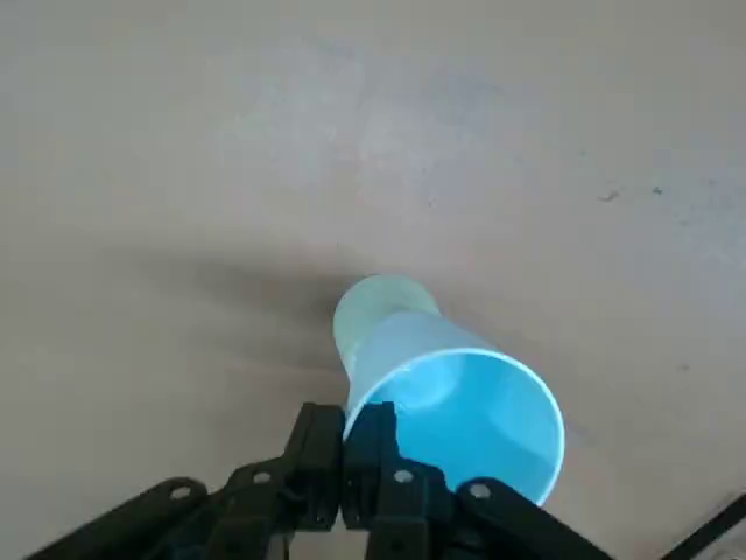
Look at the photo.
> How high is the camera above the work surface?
30.3 cm
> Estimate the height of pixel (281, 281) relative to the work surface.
0.0 cm
